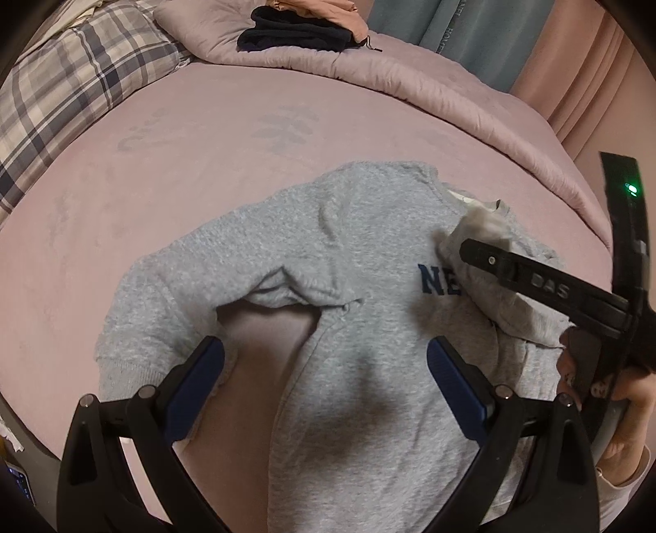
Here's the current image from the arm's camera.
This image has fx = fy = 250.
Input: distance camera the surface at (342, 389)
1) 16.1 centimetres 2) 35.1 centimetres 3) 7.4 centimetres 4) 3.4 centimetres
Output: 1) 16.1 centimetres
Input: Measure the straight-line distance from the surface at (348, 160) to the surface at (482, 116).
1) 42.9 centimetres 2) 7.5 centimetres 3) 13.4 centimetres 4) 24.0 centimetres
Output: 1) 42.9 centimetres
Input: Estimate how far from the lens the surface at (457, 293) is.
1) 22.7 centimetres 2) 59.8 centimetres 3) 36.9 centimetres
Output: 1) 22.7 centimetres
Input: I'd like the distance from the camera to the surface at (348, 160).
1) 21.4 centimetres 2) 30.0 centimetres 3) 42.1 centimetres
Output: 2) 30.0 centimetres
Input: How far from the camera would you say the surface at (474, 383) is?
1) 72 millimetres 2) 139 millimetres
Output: 1) 72 millimetres
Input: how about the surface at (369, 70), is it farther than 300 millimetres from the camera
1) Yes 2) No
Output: 1) Yes
